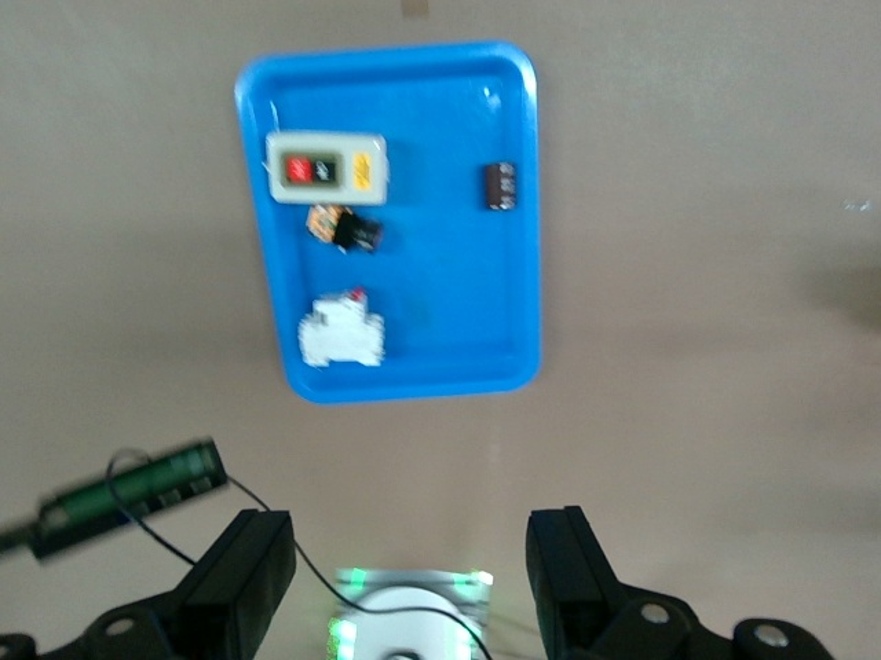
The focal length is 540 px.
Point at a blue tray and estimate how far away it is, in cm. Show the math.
Pixel: (450, 275)
Edge pixels: (383, 50), (404, 396)
Size in pixels = sqrt((404 - 383)^2 + (396 - 50)^2) = 347 px
Physical size ≈ 32.8 cm
Depth = focal length * physical size / size in pixels = 540 * 32.8 / 347 = 51.0 cm
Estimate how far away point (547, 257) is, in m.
0.543
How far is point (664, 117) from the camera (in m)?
0.499
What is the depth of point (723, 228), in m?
0.537
